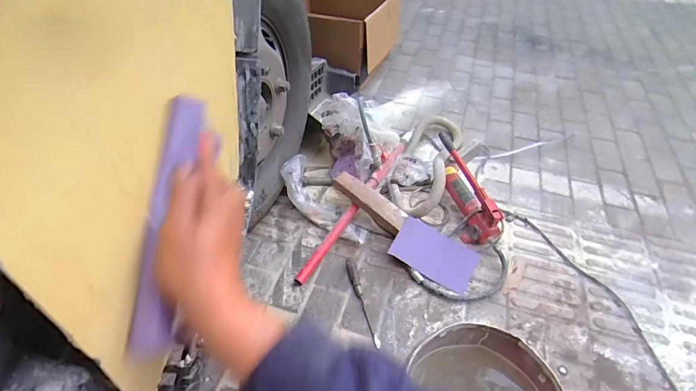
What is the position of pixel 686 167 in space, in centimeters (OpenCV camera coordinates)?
(122.1, -10.1, 141.2)

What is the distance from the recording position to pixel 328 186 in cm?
131.8

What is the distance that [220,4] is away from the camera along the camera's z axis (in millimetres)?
502

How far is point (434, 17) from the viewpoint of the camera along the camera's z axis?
245.7 centimetres

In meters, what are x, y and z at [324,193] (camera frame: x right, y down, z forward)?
(-0.080, -0.007, 1.309)

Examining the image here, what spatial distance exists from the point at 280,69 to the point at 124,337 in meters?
0.838

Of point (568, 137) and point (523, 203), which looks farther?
point (568, 137)

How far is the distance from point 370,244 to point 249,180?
0.561m

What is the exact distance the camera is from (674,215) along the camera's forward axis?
1.256 meters

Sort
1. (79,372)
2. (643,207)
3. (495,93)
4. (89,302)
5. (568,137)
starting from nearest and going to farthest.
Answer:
(89,302) < (79,372) < (643,207) < (568,137) < (495,93)

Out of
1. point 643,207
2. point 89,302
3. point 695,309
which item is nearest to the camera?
point 89,302

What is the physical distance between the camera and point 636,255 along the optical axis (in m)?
1.132

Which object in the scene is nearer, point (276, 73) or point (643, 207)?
point (276, 73)

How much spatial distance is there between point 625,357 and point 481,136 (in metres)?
0.906

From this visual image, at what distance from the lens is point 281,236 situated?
117.4 cm

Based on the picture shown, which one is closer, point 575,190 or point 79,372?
point 79,372

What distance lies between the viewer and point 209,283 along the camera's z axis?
0.322 metres

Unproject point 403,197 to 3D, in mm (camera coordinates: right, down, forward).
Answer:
(180, 5, 1275)

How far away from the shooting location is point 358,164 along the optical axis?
4.021ft

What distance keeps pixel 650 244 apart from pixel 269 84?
3.935 ft

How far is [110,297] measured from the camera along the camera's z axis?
301 millimetres

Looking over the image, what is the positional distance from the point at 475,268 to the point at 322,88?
1007 millimetres

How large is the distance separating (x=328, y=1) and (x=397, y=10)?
15.19 inches
